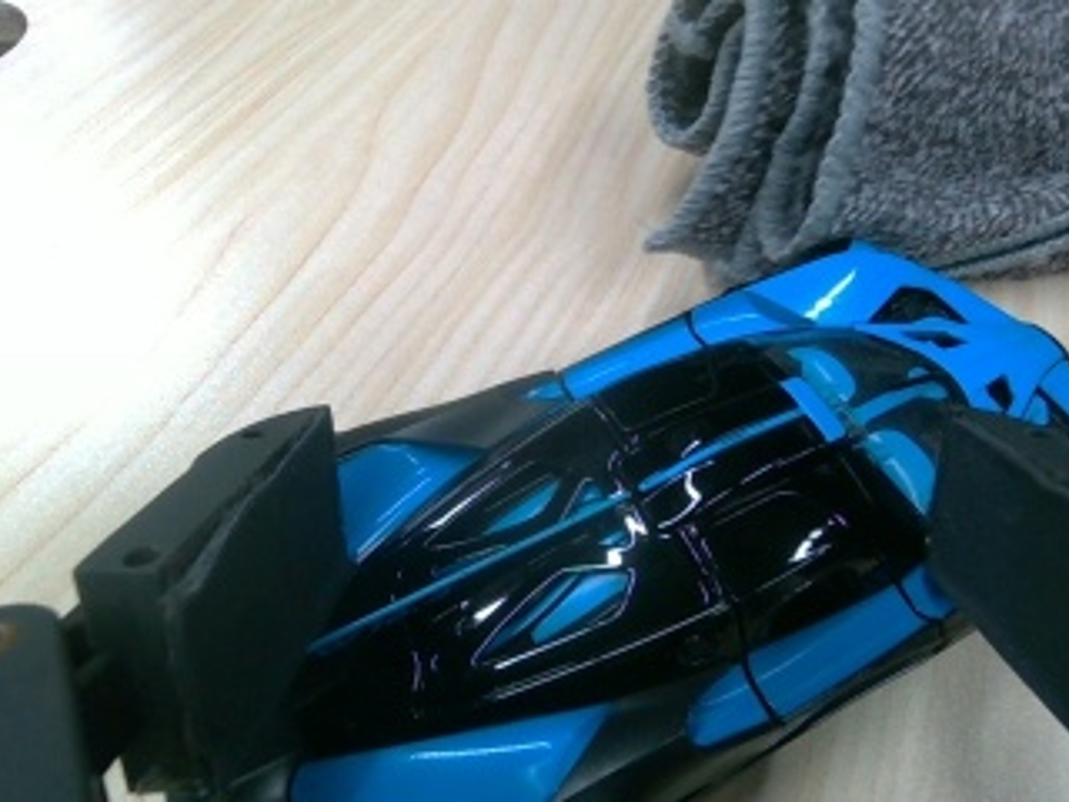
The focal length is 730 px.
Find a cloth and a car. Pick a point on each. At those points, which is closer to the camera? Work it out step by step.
Cloth: pixel (886, 118), depth ≈ 13.1 cm
Car: pixel (639, 586), depth ≈ 8.2 cm
Compare the depths: 8.2 < 13.1
Closer: car
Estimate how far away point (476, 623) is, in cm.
7.9
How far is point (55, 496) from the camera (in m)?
0.132
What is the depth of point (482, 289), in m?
0.162
